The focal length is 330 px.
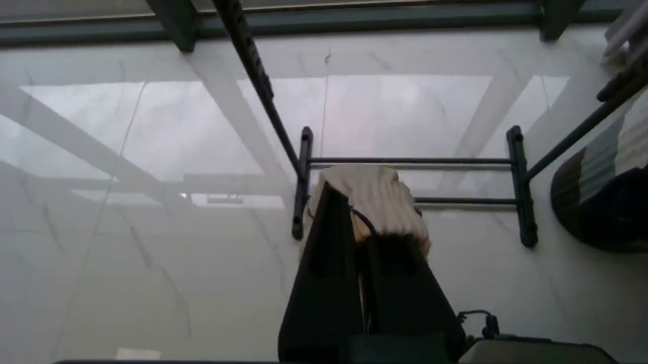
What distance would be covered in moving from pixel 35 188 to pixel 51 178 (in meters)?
0.065

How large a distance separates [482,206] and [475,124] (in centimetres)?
30.6

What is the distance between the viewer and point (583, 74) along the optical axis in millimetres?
1192

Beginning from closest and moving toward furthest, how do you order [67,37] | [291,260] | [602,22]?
[291,260]
[602,22]
[67,37]

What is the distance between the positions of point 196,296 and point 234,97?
767mm

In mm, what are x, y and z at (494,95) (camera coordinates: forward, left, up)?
(1202, -643, 330)

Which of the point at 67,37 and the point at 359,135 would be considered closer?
the point at 359,135

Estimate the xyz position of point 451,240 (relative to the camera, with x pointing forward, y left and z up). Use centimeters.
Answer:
(103.4, -41.3, -17.4)

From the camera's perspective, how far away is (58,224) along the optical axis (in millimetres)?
1196

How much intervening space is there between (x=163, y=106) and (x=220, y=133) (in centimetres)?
29.9

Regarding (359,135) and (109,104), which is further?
(109,104)

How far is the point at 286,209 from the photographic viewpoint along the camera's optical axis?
113.2cm

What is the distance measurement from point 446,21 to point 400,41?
0.627 feet

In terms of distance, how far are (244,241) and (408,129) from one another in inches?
27.50

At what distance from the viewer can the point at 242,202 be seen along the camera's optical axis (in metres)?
1.158

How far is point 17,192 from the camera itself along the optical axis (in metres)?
1.266

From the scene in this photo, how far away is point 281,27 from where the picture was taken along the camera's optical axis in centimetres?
138.6

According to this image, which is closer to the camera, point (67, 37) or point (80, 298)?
point (80, 298)

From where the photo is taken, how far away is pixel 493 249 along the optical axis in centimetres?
100.9

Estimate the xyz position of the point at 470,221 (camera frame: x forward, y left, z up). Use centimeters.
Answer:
(104.8, -48.1, -11.8)

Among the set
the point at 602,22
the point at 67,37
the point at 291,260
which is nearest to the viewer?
the point at 291,260

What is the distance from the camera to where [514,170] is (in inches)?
42.39

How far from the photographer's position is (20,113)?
1.422 metres
